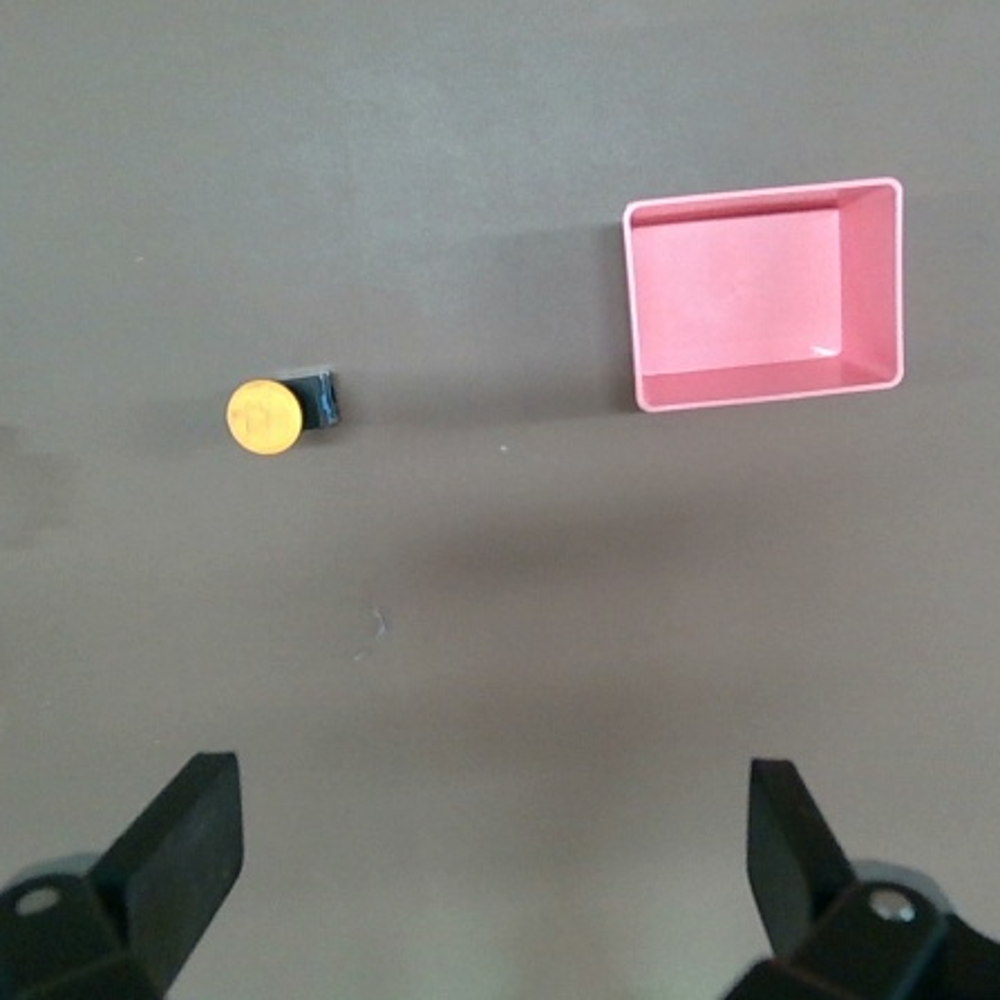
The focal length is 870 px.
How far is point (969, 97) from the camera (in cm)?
49.8
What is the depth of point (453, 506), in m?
0.542
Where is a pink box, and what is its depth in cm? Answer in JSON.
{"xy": [766, 294], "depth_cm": 51.8}
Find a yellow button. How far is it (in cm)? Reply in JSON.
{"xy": [265, 419], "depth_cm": 44.2}
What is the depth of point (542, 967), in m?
0.628
